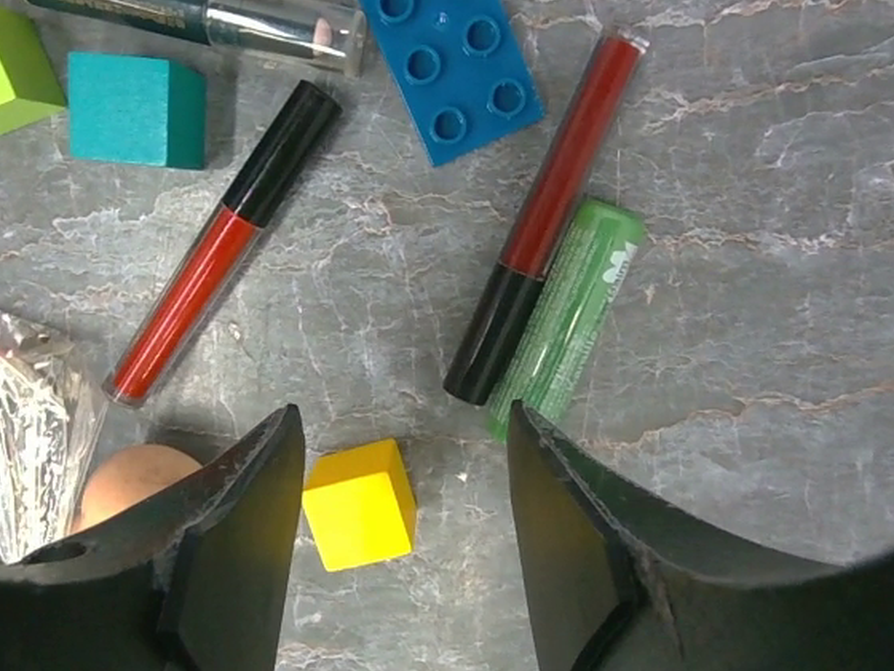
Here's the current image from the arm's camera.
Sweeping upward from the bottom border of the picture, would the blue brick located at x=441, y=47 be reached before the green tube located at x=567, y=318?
no
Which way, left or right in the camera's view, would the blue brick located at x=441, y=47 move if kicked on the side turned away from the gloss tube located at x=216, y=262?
left
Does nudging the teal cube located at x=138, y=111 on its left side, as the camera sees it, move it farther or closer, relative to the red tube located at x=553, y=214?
closer
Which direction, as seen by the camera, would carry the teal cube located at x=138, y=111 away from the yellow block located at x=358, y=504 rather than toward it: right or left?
left
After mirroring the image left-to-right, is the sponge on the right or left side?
right
